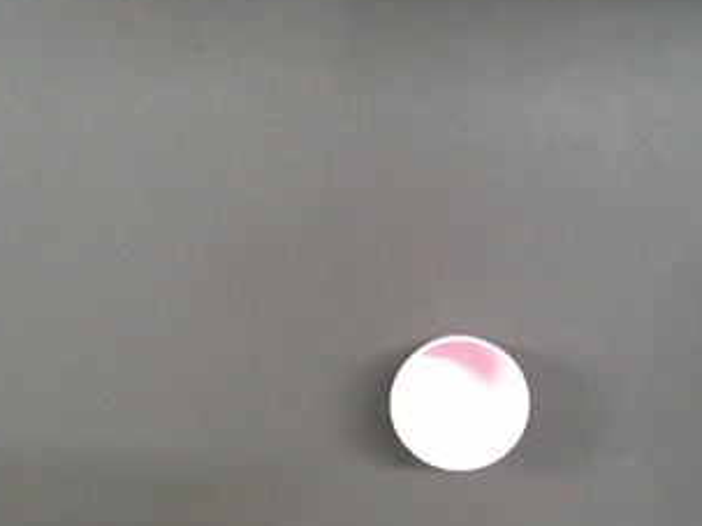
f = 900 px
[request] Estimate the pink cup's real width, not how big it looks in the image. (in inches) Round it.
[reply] 3 in, roughly.
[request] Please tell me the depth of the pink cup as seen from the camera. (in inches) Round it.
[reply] It's 20 in away.
